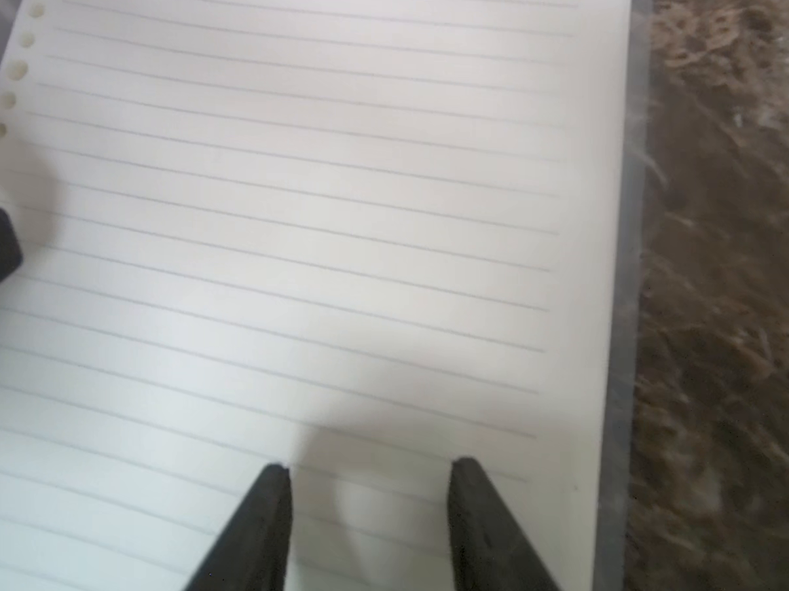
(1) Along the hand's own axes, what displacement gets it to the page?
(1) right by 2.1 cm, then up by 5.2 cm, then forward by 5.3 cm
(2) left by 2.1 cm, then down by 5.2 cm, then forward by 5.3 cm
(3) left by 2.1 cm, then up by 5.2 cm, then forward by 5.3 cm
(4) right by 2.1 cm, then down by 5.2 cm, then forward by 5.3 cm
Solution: (3)
